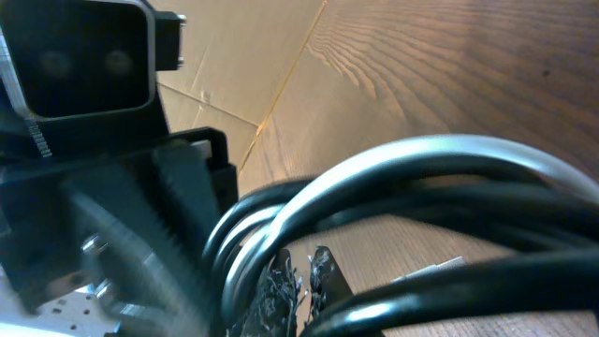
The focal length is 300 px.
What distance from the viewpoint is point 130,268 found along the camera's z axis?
94 millimetres

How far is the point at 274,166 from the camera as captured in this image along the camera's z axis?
0.622m

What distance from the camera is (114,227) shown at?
0.095 m

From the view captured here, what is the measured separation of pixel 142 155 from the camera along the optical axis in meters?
0.125

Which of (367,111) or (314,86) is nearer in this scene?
(367,111)

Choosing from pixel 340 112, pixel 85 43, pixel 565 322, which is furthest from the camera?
pixel 340 112

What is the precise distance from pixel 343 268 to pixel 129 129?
22.1 cm

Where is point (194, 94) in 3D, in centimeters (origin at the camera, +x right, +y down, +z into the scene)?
(-27.8, -19.8, 82.3)

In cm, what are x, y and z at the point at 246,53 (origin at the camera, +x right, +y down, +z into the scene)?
(-13.1, -29.6, 79.2)

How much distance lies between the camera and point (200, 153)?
0.134 meters

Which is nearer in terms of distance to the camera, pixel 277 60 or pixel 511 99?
pixel 511 99

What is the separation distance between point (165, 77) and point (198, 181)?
2.536 feet

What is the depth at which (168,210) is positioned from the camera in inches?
4.52

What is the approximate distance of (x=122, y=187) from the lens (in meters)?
0.108

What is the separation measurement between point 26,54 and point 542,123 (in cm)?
22.9

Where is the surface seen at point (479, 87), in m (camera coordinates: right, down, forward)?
(0.131, -0.057, 0.215)

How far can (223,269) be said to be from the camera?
0.303ft

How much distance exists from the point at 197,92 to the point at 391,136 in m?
0.665

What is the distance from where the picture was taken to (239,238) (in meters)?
0.092

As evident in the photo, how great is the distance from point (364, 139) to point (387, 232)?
0.122 meters

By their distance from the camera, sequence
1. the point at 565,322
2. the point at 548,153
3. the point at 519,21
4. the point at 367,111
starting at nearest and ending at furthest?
the point at 565,322, the point at 548,153, the point at 519,21, the point at 367,111

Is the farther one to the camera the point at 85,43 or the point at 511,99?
the point at 511,99

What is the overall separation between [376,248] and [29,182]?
0.741 feet
